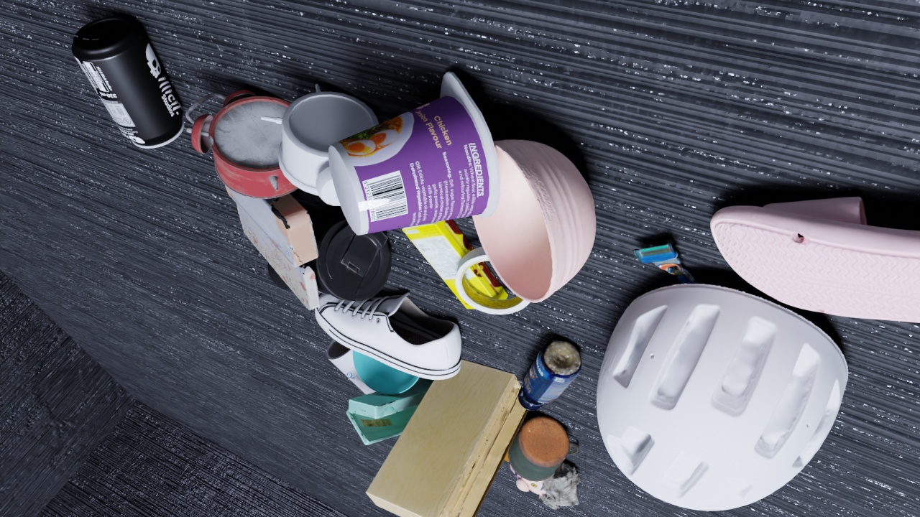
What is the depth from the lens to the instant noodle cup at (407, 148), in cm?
58.9
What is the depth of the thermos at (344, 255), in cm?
91.4
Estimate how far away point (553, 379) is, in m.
0.863
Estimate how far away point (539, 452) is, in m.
1.008
